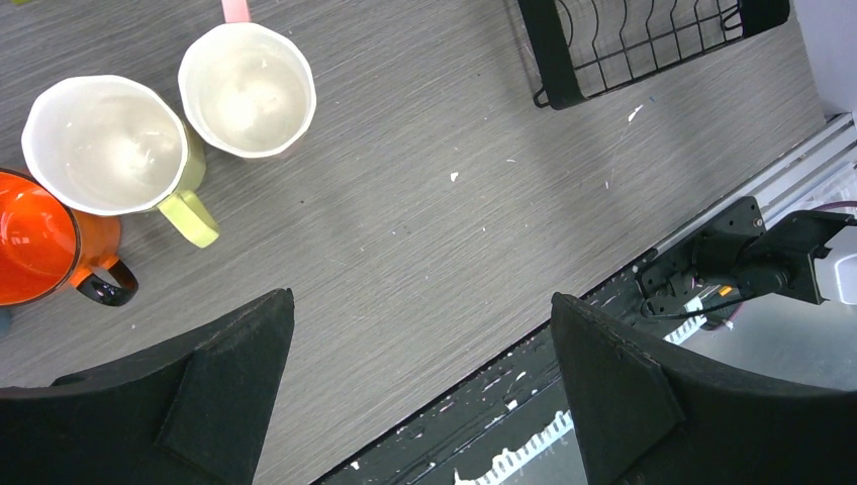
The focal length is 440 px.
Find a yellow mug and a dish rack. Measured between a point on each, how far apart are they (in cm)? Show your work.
Yellow mug: pixel (114, 157), depth ≈ 26.4 cm
Dish rack: pixel (605, 42), depth ≈ 47.2 cm
Offset across the image ≈ 41.9 cm
Depth offset = 47.2 − 26.4 = 20.8 cm
Straight-line distance = √(offset across the image² + depth offset²) = √(41.9² + 20.8²) = 46.8 cm
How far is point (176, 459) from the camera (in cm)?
8.0
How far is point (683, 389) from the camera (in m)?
0.07
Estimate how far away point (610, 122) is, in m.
0.49
